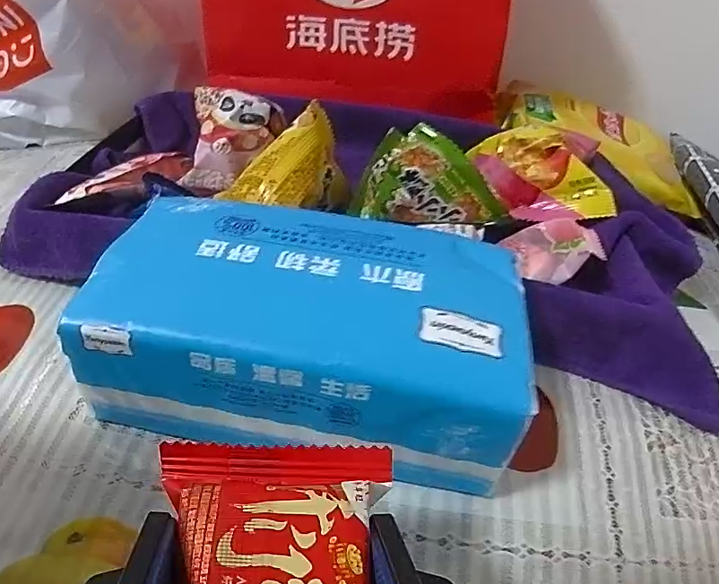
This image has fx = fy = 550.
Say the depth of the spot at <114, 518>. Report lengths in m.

0.16

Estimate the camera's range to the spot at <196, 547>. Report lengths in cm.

9

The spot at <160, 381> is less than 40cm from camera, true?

Yep.

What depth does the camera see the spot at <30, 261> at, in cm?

26

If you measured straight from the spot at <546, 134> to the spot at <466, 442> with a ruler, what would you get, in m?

0.22

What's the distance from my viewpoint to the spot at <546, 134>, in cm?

31

